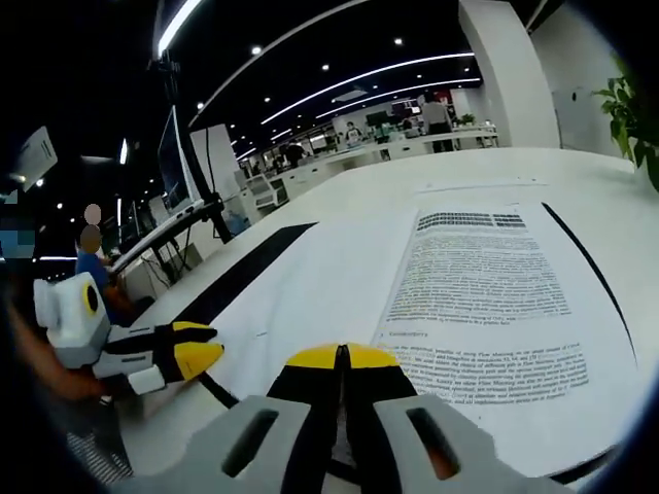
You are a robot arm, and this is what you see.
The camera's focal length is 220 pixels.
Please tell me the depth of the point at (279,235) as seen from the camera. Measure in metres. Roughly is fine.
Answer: approx. 0.42 metres
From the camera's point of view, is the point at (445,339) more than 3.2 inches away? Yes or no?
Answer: yes
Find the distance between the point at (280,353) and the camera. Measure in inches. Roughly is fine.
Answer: approx. 6 inches
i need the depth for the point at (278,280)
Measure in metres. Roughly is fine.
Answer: approx. 0.25 metres
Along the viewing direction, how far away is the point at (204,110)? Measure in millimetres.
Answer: approx. 2876 millimetres
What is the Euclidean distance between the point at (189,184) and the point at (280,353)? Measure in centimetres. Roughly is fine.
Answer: approx. 42 centimetres
